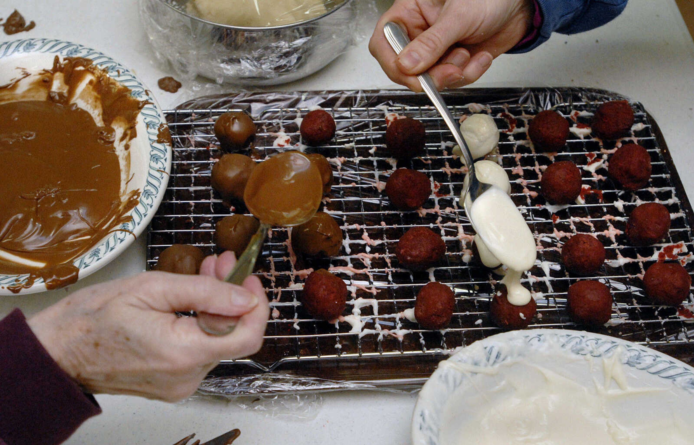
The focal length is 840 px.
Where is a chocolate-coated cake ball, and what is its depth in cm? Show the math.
Pixel: (324, 295)
Edges: (318, 269), (330, 320)
Span in pixels = sqrt((330 - 318)**2 + (320 - 269)**2) = 52 px
Real span ~ 3.1 cm
Distance = focal length * real span / span in pixels = 840 * 3.1 / 52 = 50.1 cm
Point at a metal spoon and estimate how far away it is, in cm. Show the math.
Pixel: (440, 105)
Edges: (391, 21), (473, 226)
Span in pixels = sqrt((473 - 391)**2 + (226 - 21)**2) = 221 px
Real span ~ 13.7 cm
Distance = focal length * real span / span in pixels = 840 * 13.7 / 221 = 52.1 cm
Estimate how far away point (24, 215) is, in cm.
51.0
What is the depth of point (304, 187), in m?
0.480
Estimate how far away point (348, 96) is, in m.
0.604
